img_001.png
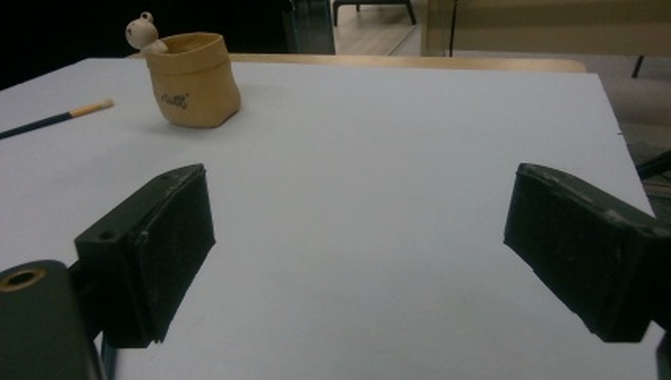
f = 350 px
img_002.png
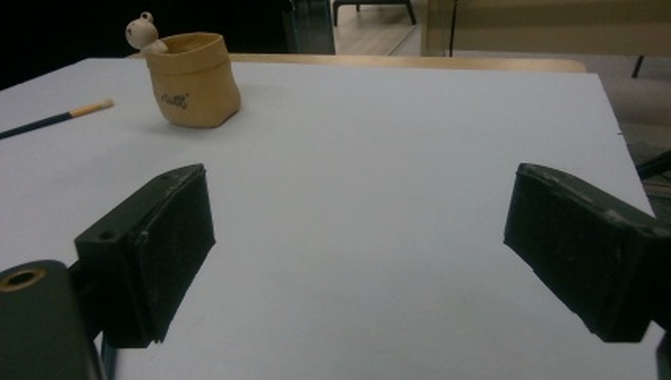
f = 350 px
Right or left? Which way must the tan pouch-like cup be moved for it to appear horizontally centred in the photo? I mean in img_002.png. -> right
